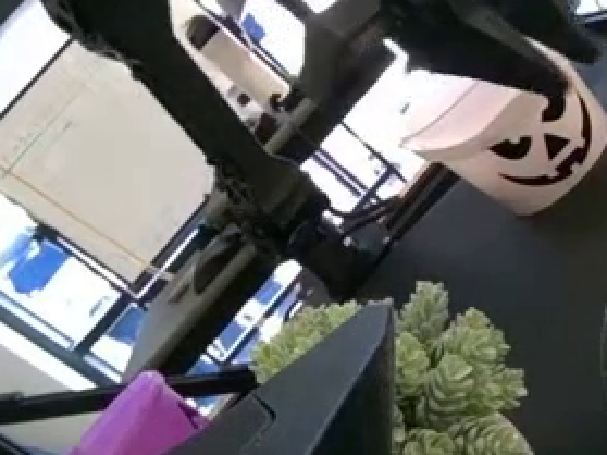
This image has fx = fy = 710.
Is the spot at pixel (11, 168) nearer than 100 cm to the camera or not? Format: JSON Answer: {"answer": false}
Give me the direct distance from the spot at pixel (51, 336) to the spot at pixel (159, 314). Measure in centimeters. Format: JSON Answer: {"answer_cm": 251.8}
camera to the spot at pixel (51, 336) distance pls
Measure in centimeters. Format: JSON Answer: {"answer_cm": 376.2}
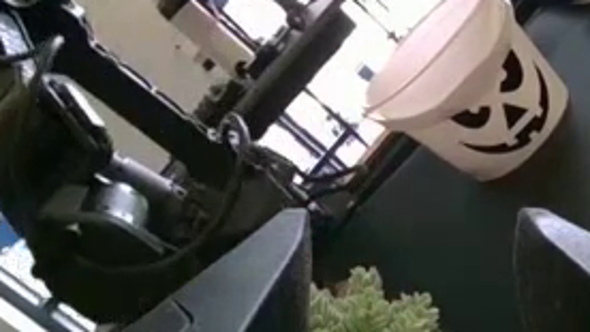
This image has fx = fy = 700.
Is the spot at pixel (266, 112) nearer than 200 cm to the camera or not? Format: JSON Answer: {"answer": true}
Give me the direct distance from the spot at pixel (584, 294) to the spot at pixel (11, 127). Measure in centimeters. Format: JSON Answer: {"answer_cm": 42.0}
camera to the spot at pixel (584, 294) distance pls
Measure in centimeters. Format: JSON Answer: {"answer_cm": 7.9}
